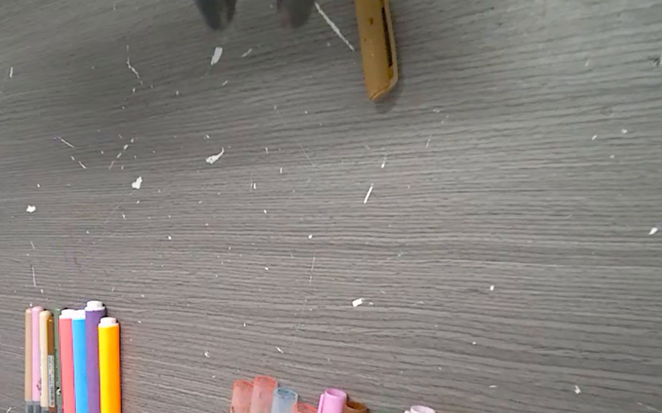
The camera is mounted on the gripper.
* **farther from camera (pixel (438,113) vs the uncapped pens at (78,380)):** the uncapped pens at (78,380)
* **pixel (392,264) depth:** 0.304 m
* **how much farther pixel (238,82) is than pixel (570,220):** 0.088 m
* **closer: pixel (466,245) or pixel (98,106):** pixel (466,245)
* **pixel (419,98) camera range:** 0.303 m
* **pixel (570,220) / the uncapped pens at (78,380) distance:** 0.364 m
